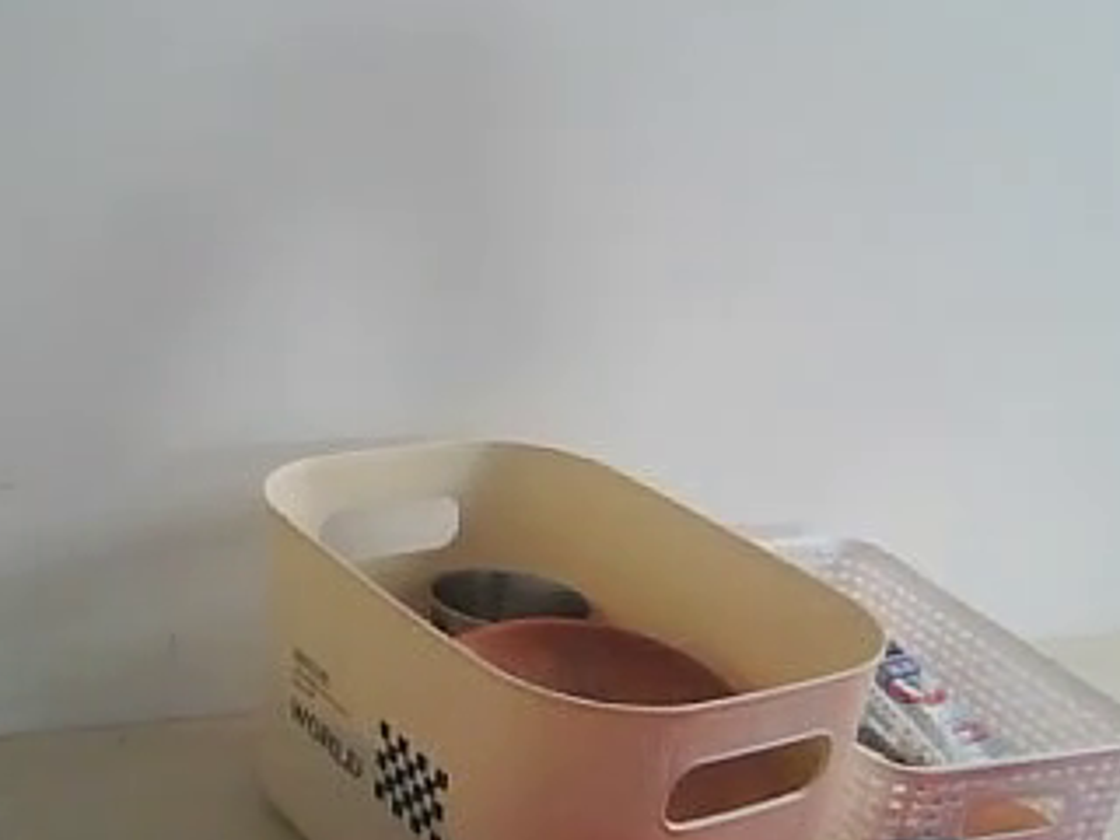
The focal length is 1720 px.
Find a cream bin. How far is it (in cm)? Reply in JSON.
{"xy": [565, 792], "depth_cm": 56.8}
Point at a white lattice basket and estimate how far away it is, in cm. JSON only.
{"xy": [1023, 757], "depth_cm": 67.2}
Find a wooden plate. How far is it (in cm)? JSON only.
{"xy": [589, 656], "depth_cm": 69.5}
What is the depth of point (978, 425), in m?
0.911
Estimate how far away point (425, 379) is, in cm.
77.3
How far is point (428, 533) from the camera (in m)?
0.791
